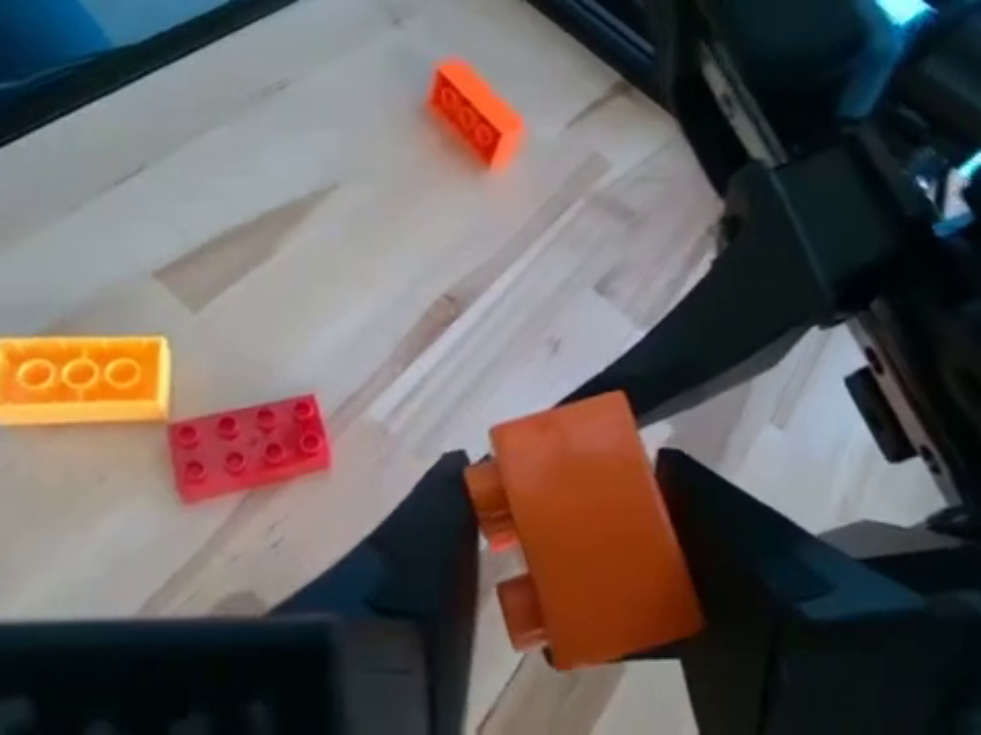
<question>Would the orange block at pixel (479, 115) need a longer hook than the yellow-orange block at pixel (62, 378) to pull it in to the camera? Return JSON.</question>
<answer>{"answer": "yes"}</answer>
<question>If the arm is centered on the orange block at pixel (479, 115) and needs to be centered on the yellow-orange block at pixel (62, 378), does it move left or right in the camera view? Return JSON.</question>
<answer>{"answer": "left"}</answer>
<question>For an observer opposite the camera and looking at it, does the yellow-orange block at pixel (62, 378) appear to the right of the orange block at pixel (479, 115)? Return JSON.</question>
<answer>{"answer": "yes"}</answer>
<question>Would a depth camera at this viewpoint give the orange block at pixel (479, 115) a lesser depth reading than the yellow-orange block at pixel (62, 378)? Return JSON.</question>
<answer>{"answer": "no"}</answer>
